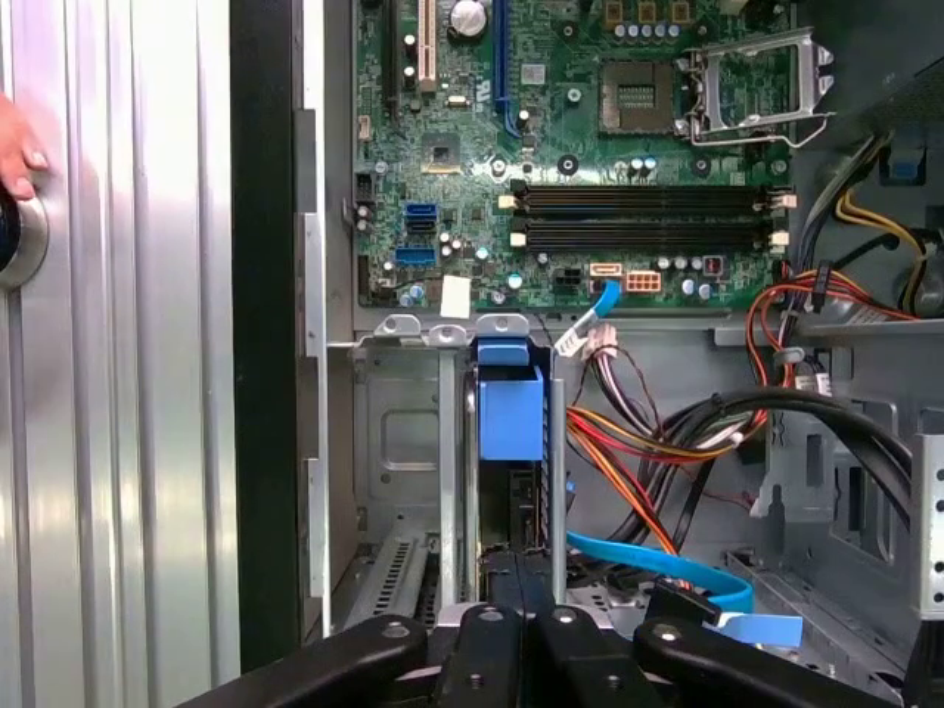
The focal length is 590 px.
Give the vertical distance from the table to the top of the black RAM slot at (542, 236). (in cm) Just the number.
1.9

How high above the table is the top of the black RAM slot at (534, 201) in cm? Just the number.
1.9

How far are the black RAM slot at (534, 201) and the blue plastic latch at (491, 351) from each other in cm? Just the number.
16.5

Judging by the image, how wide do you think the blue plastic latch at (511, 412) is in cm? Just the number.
2.1

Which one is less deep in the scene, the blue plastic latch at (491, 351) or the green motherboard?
blue plastic latch

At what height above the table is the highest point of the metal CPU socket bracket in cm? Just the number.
3.5

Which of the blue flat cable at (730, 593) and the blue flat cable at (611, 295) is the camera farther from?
blue flat cable at (611, 295)

